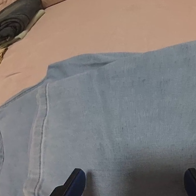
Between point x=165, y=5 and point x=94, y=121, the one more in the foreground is point x=94, y=121.
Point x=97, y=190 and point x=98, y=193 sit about 3mm from each other.
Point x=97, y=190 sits 118mm from the camera.
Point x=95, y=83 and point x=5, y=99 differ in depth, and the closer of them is point x=95, y=83.
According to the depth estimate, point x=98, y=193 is 116mm from the camera.
